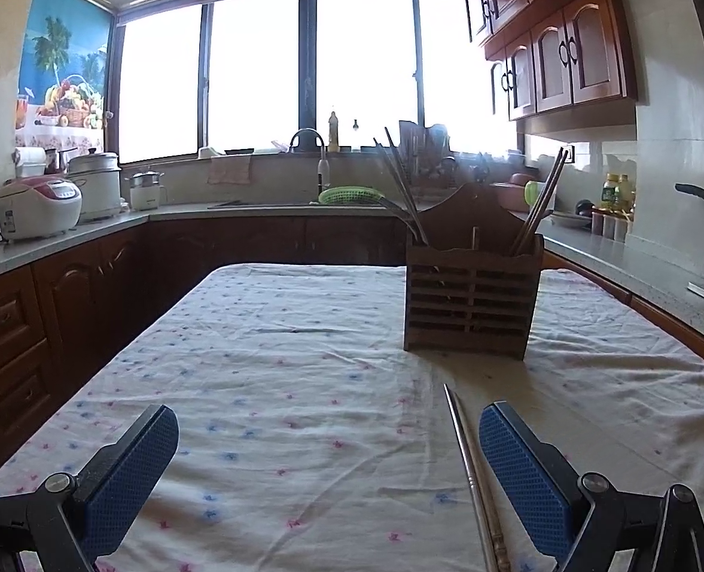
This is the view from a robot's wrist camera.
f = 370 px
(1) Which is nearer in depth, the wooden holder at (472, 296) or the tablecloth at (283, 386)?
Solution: The tablecloth.
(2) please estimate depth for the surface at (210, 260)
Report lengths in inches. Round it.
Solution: 58 inches.
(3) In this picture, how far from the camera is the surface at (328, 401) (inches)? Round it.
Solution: 12 inches.
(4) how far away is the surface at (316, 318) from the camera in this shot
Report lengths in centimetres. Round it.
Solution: 48 centimetres.
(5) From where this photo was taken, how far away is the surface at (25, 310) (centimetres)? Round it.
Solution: 73 centimetres.
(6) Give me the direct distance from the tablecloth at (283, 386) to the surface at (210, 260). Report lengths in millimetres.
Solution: 1291 millimetres.
